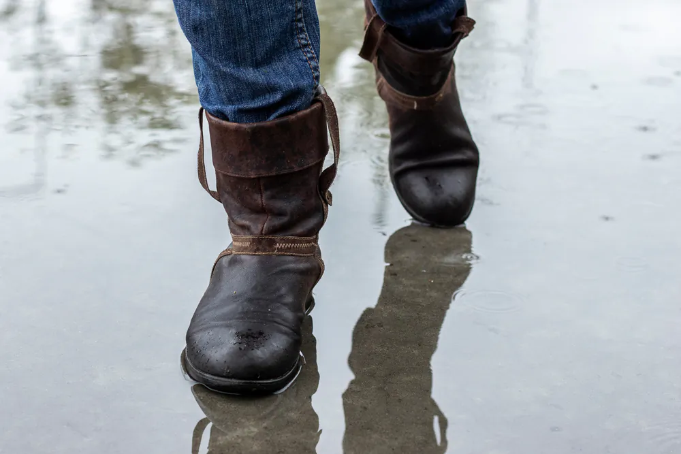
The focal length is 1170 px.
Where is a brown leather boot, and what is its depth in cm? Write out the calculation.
Pixel: (262, 248)
Opposite edges: (235, 393), (321, 88)
Apparent size = √((321 − 235)² + (393 − 88)²) = 317 px
Actual size ≈ 31.2 cm
Depth = focal length × actual size ÷ apparent size = 1170 × 31.2 ÷ 317 = 115.2 cm
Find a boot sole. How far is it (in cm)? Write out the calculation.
Pixel: (244, 383)
Opposite edges: (189, 378), (301, 364)
Apparent size = √((301 − 189)² + (378 − 364)²) = 113 px
Actual size ≈ 10.5 cm
Depth = focal length × actual size ÷ apparent size = 1170 × 10.5 ÷ 113 = 108.7 cm
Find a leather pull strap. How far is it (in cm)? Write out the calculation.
Pixel: (334, 143)
Opposite edges: (323, 88), (329, 205)
Apparent size = √((329 − 323)² + (205 − 88)²) = 117 px
Actual size ≈ 11.9 cm
Depth = focal length × actual size ÷ apparent size = 1170 × 11.9 ÷ 117 = 119.0 cm
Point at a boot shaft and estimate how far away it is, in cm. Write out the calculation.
Pixel: (271, 173)
Opposite edges: (272, 120), (272, 235)
Apparent size = 235 − 120 = 115 px
Actual size ≈ 11.4 cm
Depth = focal length × actual size ÷ apparent size = 1170 × 11.4 ÷ 115 = 116.0 cm
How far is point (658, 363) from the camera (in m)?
1.128
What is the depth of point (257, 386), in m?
1.083
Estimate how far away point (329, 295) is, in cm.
125.9
